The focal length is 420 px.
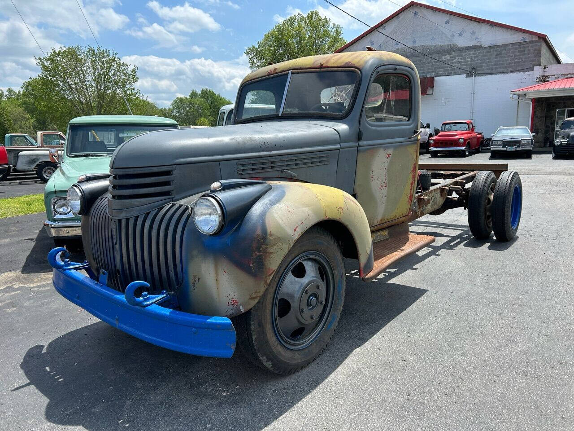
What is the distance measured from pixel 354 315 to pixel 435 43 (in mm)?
26466

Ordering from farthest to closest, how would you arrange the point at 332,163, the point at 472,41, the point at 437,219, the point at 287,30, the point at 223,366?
the point at 287,30 > the point at 472,41 > the point at 437,219 > the point at 332,163 > the point at 223,366

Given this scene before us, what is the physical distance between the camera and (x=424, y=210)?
4793 mm

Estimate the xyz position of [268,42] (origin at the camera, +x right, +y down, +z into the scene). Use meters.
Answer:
(-1.55, -14.68, 36.00)

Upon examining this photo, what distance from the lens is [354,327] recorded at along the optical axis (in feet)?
10.7

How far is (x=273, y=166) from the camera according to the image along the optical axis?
9.58ft

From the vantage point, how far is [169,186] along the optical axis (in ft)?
8.17

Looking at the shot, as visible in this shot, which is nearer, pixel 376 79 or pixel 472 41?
pixel 376 79

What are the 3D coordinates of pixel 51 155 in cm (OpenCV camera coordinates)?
(-428, -110, 769)

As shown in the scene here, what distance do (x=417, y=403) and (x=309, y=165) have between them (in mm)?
1707

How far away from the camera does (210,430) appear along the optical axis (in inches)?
83.9

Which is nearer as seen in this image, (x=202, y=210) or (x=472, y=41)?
(x=202, y=210)

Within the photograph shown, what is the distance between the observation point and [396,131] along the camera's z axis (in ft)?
12.5

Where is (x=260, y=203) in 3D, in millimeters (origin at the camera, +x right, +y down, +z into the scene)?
(-143, -65, 2305)

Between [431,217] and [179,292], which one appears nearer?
[179,292]

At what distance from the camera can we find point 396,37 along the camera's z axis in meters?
27.2

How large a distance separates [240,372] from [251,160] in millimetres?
1356

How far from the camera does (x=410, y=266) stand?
15.6 ft

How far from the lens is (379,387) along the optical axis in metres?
2.47

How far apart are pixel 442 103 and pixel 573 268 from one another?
23.8 m

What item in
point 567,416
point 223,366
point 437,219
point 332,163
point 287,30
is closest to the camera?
point 567,416

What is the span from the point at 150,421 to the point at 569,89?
24553mm

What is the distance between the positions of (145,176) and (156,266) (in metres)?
0.54
